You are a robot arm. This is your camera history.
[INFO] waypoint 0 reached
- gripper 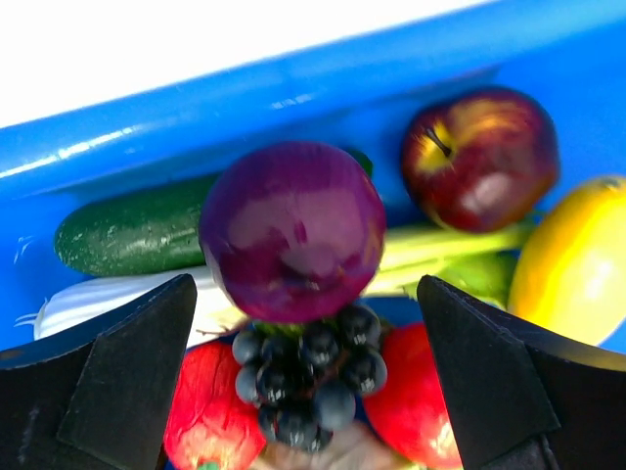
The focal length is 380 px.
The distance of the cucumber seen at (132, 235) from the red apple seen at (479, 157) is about 0.169 m.
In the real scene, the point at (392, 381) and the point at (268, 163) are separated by 0.145 m, point to point.
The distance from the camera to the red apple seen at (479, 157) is 0.175 m.
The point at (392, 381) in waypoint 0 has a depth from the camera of 0.215 m.
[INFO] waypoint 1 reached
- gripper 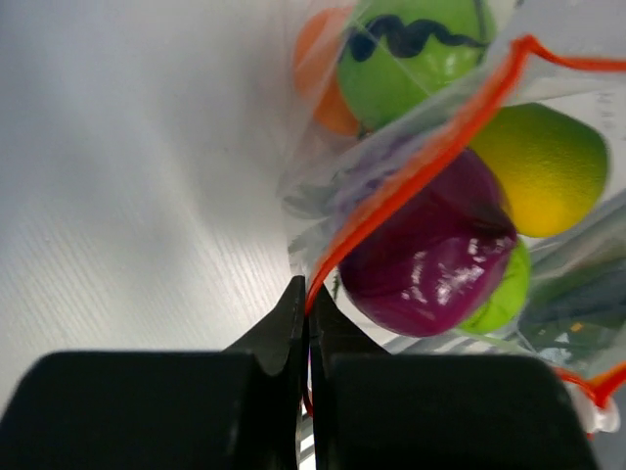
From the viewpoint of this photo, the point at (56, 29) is 0.235 m away.
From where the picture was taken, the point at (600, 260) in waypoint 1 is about 0.479 m away.
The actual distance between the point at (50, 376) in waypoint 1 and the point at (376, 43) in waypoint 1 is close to 0.213 m.
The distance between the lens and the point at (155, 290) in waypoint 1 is 0.276 m.
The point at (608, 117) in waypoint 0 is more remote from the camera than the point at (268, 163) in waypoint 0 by 0.050 m.
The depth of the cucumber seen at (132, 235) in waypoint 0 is 0.185 m.
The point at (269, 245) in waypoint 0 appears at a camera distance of 0.135 m.
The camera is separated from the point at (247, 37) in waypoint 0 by 0.209 m.
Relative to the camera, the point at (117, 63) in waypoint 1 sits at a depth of 0.250 m.
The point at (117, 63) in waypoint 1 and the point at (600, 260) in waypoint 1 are 0.563 m apart.
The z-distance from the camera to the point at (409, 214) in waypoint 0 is 0.226 m.
